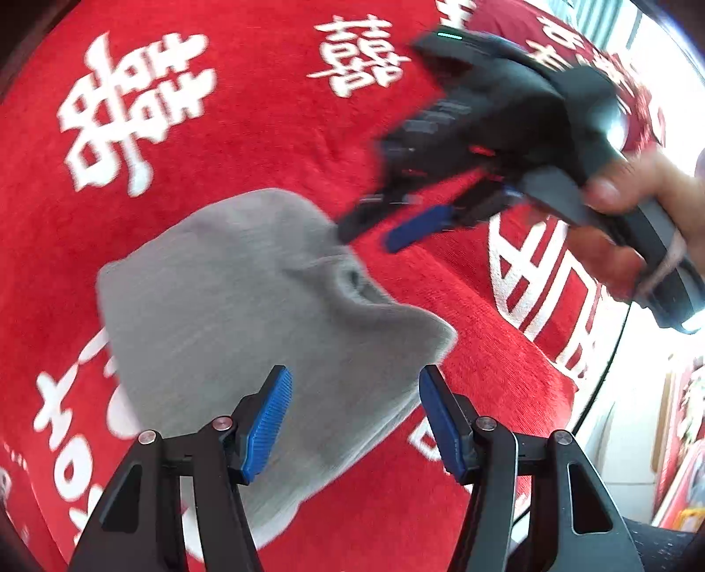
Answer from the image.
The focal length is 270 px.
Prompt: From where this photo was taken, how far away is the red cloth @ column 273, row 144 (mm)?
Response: 299 millimeters

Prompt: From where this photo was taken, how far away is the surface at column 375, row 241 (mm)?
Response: 270 millimeters

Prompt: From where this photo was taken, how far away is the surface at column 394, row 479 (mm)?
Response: 162 millimeters

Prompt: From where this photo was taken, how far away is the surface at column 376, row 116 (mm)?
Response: 356 millimeters

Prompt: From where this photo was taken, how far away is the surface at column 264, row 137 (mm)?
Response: 289 millimeters

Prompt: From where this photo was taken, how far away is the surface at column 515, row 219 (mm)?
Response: 277 millimeters

